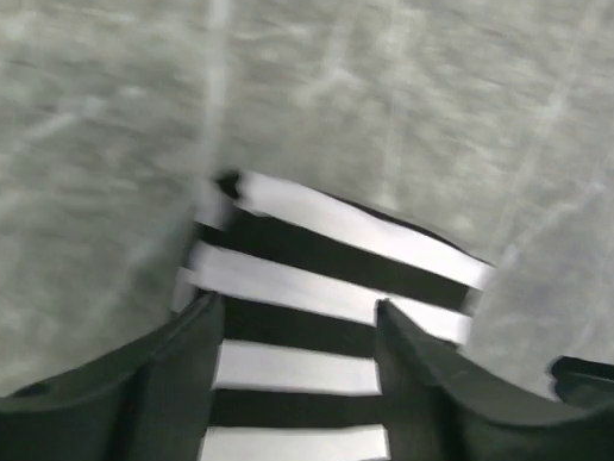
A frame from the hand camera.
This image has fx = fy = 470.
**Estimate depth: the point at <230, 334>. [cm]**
approximately 19.6 cm

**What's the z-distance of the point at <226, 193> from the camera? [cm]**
approximately 20.5 cm

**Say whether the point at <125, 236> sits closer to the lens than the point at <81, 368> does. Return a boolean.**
false

